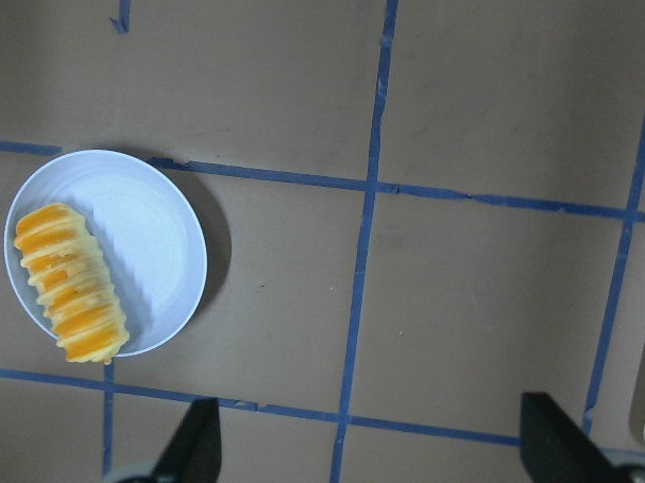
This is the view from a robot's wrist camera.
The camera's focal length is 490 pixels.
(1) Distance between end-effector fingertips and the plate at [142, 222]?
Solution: Something like 386 mm.
